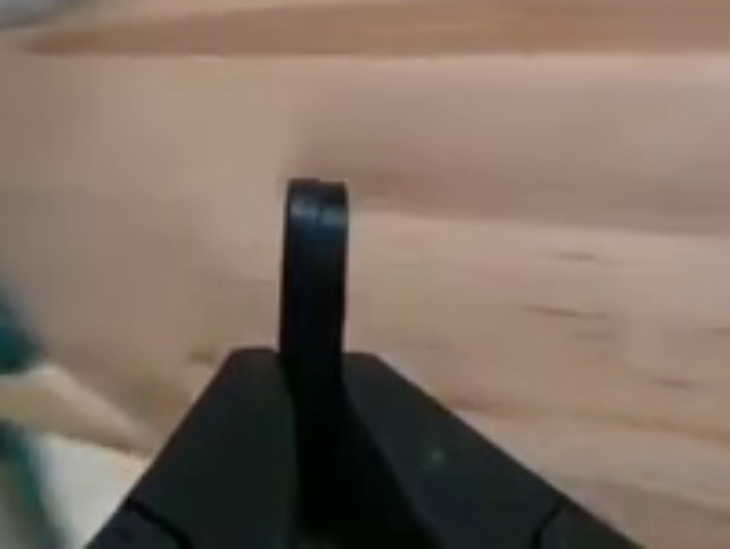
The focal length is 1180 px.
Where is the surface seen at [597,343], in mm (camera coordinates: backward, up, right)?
(-287, -16, 53)

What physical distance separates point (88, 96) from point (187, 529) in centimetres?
31.5

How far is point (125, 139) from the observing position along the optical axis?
357mm

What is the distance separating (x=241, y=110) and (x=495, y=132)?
0.078 meters

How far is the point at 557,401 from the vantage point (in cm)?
28.8

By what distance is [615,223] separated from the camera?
290 millimetres

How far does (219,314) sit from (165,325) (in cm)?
1.8

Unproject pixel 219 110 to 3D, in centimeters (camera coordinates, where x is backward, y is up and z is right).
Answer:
(-34.5, 4.8, -4.4)

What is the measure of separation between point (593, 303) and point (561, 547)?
22.1 centimetres

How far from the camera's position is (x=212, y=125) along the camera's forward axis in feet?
1.131

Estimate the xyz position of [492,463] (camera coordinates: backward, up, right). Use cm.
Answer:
(-8.3, -1.3, 0.8)

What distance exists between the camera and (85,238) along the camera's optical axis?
35.7 cm

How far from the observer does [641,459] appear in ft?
0.911

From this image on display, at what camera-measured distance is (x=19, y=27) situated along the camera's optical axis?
1.266 ft

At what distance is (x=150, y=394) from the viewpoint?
33.5 cm

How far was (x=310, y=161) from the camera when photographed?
32.8cm

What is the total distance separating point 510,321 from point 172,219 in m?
0.107

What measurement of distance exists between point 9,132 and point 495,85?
16.6 cm
